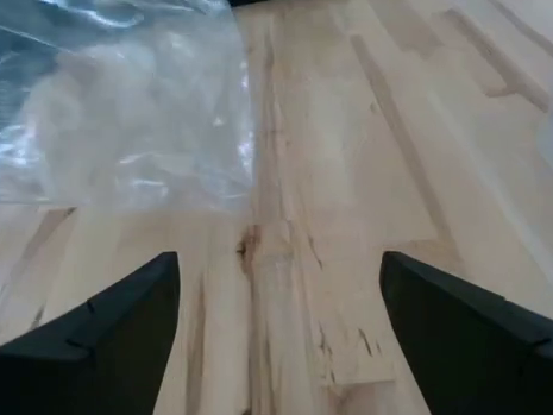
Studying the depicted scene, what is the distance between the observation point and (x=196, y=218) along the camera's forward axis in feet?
0.95

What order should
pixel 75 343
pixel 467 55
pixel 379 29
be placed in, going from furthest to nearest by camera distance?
pixel 379 29
pixel 467 55
pixel 75 343

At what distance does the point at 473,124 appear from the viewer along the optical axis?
0.32 metres

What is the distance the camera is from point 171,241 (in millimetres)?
276

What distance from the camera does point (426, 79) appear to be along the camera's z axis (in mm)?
372

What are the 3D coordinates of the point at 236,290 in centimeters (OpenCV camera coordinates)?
(-2.6, 5.2, 24.2)

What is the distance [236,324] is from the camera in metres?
0.23

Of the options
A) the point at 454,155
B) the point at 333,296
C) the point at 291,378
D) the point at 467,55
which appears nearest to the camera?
the point at 291,378

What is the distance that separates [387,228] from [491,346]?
0.20 metres

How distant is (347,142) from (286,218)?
0.09 m

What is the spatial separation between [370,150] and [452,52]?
16.8 centimetres

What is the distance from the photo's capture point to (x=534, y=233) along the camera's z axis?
245 mm

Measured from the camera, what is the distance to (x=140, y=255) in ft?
0.89

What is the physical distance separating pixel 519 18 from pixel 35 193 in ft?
1.69

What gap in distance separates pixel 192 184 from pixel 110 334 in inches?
10.25

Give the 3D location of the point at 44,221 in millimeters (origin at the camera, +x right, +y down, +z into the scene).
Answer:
(-193, 12, 307)

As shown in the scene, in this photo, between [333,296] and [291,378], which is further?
[333,296]

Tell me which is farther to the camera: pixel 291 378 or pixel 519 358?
pixel 291 378

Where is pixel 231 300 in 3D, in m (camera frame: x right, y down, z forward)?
(-0.028, 0.057, 0.238)

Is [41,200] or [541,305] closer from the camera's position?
[541,305]

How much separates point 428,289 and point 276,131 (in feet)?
0.91

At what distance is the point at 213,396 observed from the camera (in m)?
0.20

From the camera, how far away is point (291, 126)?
350 millimetres
